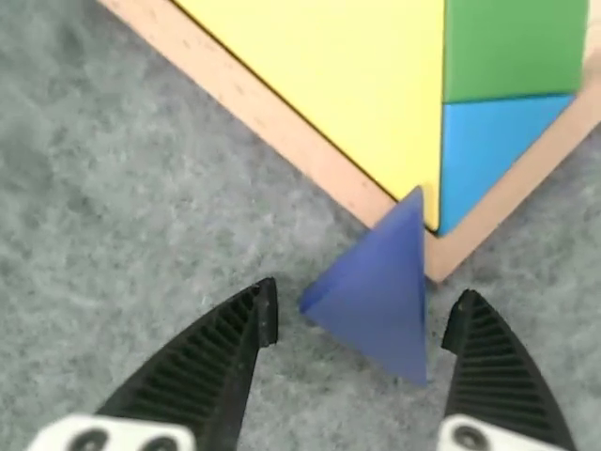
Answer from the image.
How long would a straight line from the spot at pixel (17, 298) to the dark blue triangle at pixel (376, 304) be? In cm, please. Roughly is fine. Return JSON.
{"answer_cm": 10}
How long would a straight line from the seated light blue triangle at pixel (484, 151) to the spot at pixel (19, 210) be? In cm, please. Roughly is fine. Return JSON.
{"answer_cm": 12}
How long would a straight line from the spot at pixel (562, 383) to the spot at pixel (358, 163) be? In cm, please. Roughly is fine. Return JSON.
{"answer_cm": 11}
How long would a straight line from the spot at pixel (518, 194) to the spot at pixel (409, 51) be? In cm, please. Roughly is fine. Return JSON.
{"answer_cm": 5}
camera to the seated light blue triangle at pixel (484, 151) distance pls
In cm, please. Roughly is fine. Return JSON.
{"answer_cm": 11}
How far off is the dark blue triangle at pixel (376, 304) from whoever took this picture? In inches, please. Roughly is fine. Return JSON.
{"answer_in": 4}
